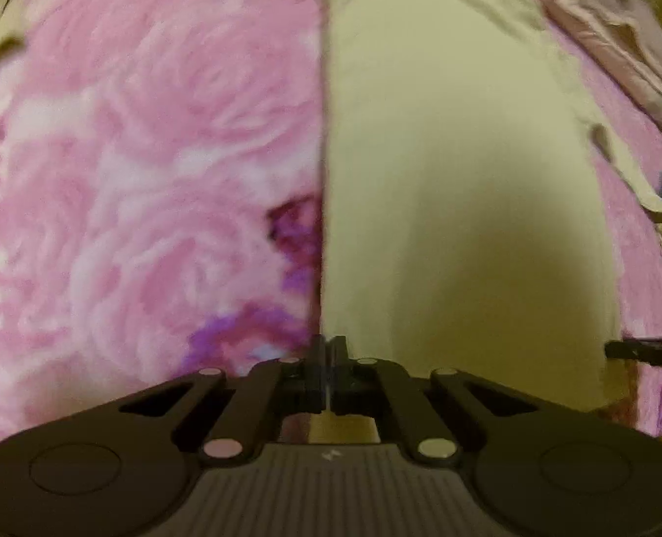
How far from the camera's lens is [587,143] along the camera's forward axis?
0.388 m

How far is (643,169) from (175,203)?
80.7 centimetres

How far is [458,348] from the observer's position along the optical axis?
21.8 centimetres

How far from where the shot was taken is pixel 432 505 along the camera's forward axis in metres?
0.047

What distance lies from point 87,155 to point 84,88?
4.9 cm

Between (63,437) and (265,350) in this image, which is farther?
(265,350)

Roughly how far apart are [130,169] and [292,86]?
0.115 meters

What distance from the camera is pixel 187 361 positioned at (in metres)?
0.159

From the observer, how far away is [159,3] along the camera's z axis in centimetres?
19.2

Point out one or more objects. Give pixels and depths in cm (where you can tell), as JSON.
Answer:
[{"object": "yellow shirt", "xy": [460, 178]}, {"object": "crumpled pink cloth", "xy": [598, 26], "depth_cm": 45.4}, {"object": "pink rose blanket", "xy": [117, 163], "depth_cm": 16.4}]

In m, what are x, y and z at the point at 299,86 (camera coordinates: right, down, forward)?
(-0.021, -0.118, 0.216)

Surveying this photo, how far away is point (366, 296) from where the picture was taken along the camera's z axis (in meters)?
0.202

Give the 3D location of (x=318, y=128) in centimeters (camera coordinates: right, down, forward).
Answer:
(-0.8, -8.7, 21.5)

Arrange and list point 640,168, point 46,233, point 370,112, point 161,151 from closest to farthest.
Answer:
point 46,233 → point 161,151 → point 370,112 → point 640,168

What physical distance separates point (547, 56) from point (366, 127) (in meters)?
0.409

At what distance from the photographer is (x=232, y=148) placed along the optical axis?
191 millimetres

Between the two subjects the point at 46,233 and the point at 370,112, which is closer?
the point at 46,233

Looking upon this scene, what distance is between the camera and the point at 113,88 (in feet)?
0.556
